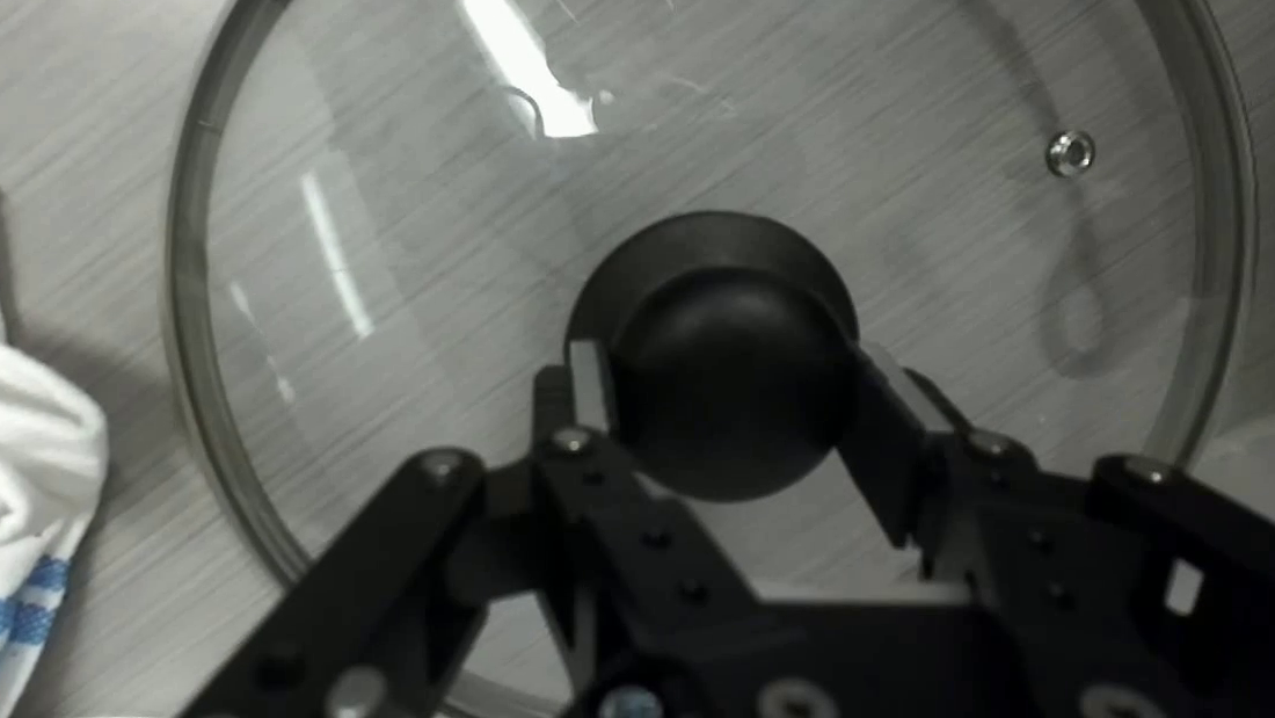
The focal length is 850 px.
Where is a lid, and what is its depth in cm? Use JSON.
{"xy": [531, 66], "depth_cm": 20.5}
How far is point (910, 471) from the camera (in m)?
0.134
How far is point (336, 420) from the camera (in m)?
0.226
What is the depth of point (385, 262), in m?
0.216
